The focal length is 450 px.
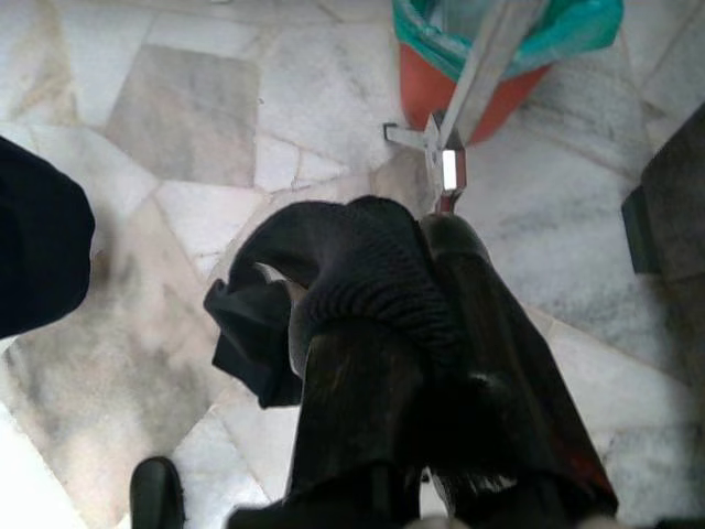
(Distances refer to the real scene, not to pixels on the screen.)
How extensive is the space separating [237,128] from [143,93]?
18.6 cm

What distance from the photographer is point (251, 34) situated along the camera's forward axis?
823 millimetres

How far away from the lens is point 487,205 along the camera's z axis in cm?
74.8

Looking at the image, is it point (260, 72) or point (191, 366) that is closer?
point (191, 366)

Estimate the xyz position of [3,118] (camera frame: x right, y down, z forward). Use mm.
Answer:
(-613, -249, 782)

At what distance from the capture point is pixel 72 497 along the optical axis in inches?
25.00

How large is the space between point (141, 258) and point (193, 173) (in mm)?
164

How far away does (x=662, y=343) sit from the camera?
70.1 centimetres

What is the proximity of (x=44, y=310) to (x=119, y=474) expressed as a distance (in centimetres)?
26.2

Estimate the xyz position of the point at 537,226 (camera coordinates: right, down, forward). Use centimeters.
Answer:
(30.2, -5.7, 74.2)

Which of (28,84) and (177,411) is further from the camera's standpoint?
(28,84)

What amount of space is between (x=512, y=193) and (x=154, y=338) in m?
0.623

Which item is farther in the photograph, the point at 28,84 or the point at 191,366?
the point at 28,84

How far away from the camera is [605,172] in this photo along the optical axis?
76.7 centimetres

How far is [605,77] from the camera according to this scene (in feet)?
2.671

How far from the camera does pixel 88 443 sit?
651 mm

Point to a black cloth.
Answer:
(353, 266)

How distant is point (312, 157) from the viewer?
30.04 inches
